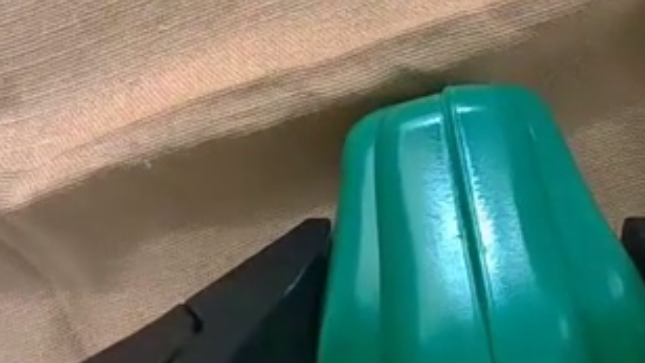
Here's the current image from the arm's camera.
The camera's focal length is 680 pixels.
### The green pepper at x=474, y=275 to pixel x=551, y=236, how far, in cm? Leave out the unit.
1.2

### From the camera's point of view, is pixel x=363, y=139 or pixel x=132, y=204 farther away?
pixel x=132, y=204

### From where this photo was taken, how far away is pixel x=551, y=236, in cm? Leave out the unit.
8.4

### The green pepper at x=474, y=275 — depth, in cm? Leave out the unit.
8.3

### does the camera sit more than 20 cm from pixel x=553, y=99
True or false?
False.

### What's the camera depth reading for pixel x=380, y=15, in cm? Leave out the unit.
10.5

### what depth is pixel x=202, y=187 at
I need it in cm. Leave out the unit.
11.8

